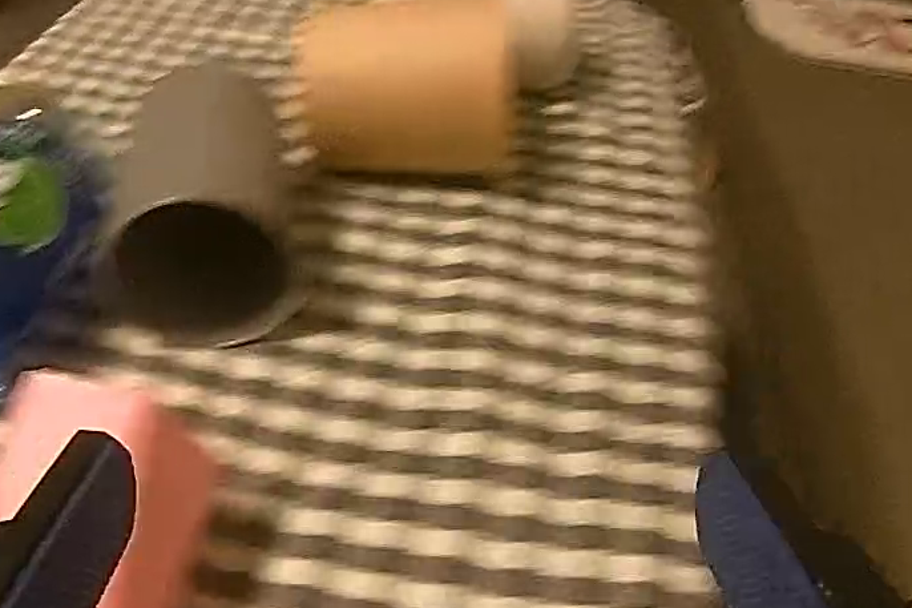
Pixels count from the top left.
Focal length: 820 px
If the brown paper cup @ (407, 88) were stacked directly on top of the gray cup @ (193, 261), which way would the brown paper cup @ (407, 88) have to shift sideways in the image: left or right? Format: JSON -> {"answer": "left"}
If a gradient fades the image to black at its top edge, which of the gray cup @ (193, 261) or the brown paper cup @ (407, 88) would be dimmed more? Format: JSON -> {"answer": "the brown paper cup"}
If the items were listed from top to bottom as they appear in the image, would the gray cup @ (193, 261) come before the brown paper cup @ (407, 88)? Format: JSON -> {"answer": "no"}
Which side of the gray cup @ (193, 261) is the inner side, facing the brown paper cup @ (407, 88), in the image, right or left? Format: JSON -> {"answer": "right"}
